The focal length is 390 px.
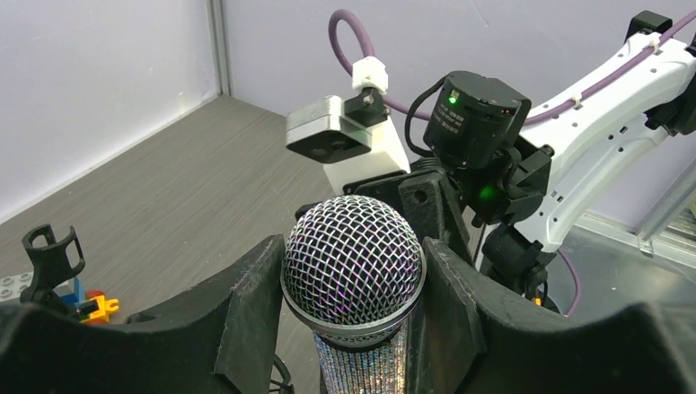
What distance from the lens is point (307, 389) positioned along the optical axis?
0.483m

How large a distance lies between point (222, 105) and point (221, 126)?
0.299 ft

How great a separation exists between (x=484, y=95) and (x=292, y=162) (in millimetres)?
590

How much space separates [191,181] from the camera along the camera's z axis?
0.734m

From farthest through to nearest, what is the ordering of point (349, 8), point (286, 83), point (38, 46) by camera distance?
point (286, 83), point (349, 8), point (38, 46)

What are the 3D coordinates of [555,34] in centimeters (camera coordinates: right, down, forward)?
(33.8, -26.4, 61.8)

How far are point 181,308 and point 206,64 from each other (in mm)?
968

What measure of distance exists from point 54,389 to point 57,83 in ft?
2.554

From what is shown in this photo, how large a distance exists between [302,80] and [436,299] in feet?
2.783

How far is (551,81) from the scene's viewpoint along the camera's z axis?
65.9 cm

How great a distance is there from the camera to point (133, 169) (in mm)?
742

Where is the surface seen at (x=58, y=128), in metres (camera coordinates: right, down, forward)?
(-0.496, -0.117, 0.672)

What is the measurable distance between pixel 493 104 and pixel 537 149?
11.1cm

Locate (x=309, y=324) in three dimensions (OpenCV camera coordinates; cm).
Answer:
(-1.3, 4.2, 12.8)

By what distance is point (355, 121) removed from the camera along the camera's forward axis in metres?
0.225

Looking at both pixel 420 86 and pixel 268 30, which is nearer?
pixel 420 86

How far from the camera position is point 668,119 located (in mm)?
398

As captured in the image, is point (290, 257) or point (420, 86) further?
point (420, 86)

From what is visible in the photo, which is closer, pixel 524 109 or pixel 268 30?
pixel 524 109

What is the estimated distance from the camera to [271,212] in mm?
700

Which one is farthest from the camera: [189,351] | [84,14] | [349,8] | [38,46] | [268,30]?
[268,30]

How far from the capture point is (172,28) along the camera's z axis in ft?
2.650

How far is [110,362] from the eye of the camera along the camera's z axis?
0.161 feet
